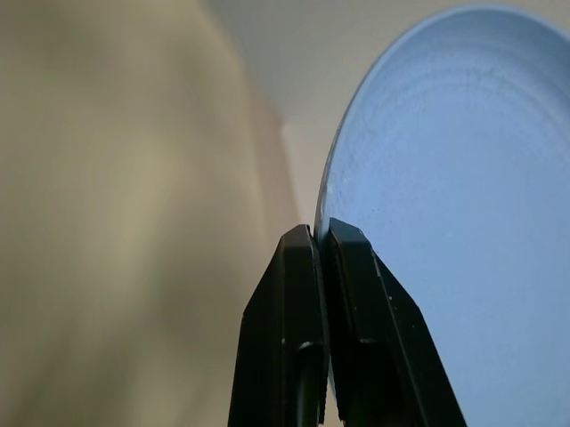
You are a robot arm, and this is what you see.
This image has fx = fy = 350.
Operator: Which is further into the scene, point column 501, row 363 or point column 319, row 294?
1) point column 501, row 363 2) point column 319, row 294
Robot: 1
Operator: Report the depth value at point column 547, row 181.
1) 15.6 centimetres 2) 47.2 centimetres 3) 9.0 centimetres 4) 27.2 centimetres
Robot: 1
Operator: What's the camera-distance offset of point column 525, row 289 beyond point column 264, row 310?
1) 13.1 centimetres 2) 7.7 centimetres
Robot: 2
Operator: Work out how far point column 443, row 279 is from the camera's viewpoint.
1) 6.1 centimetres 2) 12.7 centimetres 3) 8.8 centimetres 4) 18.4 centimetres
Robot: 2
